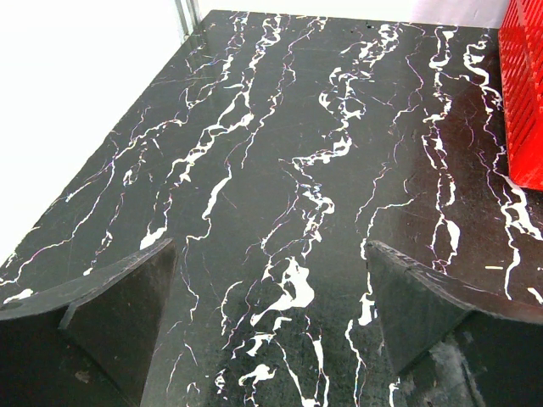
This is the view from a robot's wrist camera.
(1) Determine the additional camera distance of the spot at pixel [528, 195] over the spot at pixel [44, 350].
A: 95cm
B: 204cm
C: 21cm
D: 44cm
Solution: C
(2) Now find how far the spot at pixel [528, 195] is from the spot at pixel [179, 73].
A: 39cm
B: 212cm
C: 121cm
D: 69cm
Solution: A
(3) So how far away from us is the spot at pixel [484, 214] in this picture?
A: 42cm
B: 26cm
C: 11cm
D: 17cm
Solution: B
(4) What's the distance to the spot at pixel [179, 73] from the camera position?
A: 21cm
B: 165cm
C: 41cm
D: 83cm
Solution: C
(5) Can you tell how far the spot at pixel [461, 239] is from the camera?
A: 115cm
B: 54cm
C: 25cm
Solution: C
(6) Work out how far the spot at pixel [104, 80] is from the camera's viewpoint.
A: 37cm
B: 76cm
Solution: A
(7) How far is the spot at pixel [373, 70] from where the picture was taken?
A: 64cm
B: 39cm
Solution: B
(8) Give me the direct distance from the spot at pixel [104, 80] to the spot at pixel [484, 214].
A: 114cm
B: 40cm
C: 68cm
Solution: B
